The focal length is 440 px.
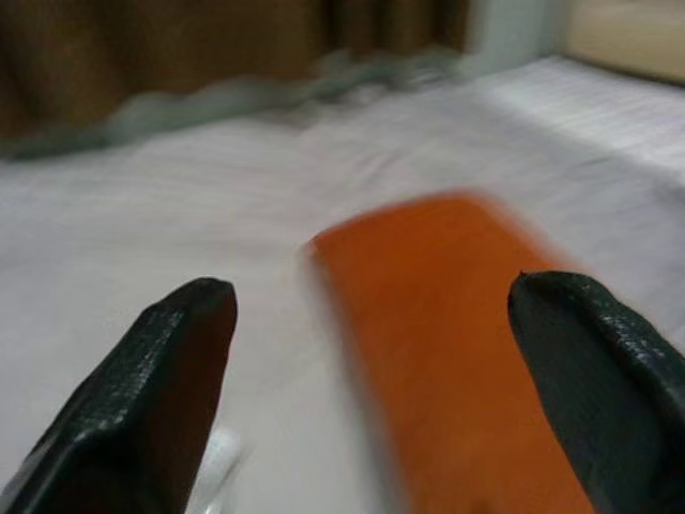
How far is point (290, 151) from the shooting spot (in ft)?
2.580

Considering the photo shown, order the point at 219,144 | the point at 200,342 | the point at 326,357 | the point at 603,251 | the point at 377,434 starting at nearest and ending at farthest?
1. the point at 200,342
2. the point at 377,434
3. the point at 326,357
4. the point at 603,251
5. the point at 219,144

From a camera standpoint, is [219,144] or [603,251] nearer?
[603,251]

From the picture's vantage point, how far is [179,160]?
770 millimetres

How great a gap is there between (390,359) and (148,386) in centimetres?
28.4

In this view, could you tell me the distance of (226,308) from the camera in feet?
0.318

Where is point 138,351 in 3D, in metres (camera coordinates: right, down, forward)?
(-0.032, 0.015, 0.066)

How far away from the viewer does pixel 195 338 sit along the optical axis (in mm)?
76

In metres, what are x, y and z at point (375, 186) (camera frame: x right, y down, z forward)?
(0.044, -0.113, 0.695)

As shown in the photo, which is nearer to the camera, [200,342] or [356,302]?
[200,342]

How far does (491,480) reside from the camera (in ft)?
0.777

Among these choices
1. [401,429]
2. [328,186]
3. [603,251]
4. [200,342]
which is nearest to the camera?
[200,342]

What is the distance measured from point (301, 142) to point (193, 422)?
773 millimetres

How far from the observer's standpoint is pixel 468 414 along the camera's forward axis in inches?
10.54

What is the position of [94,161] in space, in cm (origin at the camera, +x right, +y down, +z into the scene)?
(-45.2, -17.2, 76.8)

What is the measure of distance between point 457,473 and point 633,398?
21.3 cm

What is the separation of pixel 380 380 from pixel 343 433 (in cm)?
6.9

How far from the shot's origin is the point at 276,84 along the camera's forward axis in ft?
2.668

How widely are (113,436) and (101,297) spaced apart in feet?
1.656

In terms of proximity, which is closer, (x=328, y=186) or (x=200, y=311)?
(x=200, y=311)

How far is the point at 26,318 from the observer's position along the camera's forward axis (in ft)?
1.531

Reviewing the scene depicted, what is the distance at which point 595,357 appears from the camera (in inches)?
2.73
